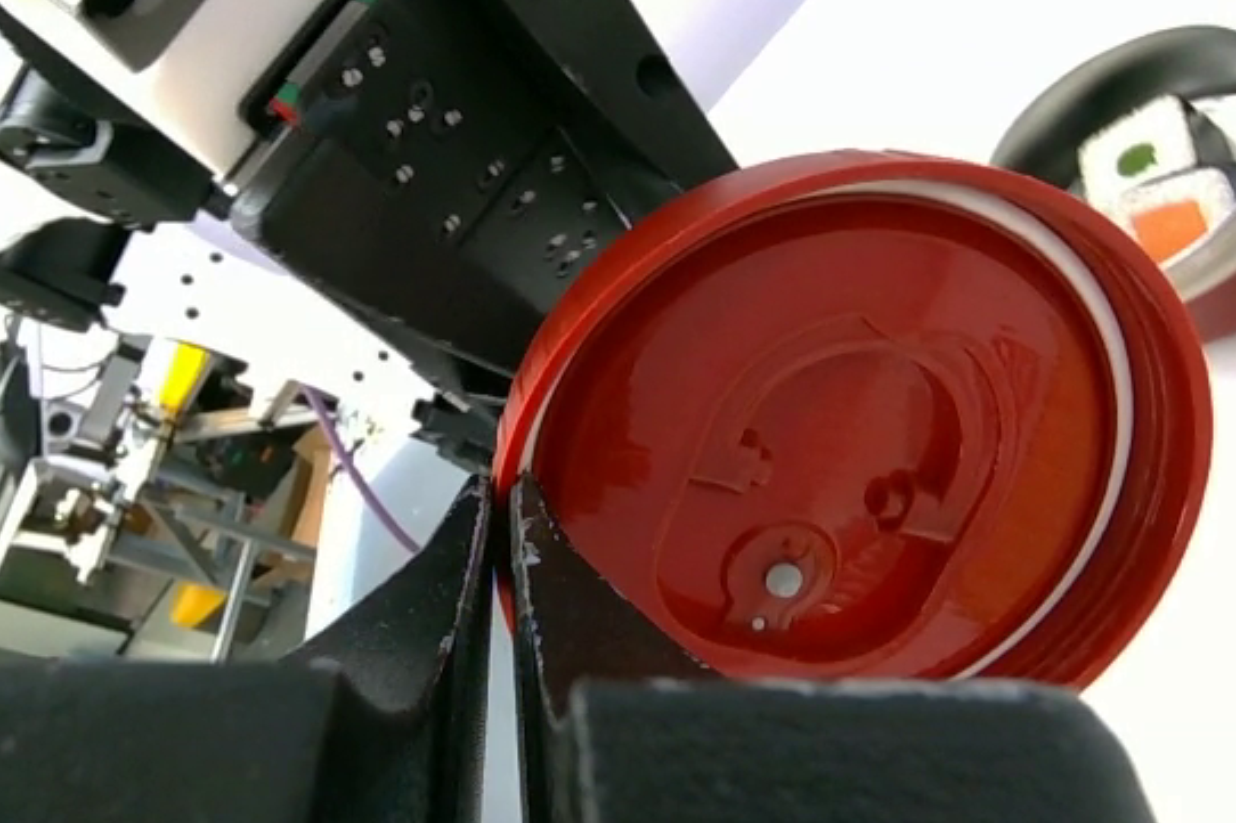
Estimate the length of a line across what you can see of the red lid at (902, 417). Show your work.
True size ≈ 11.6 cm
Opposite edges: (509, 406), (1208, 426)
Size in pixels = √((1208 − 509)² + (426 − 406)²) = 699 px
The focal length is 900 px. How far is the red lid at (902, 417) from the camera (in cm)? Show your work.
Depth = focal length × true size / size in pixels = 900 × 11.6 / 699 = 14.9 cm
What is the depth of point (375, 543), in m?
0.996
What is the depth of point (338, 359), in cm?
53.4
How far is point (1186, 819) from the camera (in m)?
0.273
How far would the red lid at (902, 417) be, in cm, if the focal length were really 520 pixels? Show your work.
Depth = focal length × true size / size in pixels = 520 × 11.6 / 699 = 8.6 cm
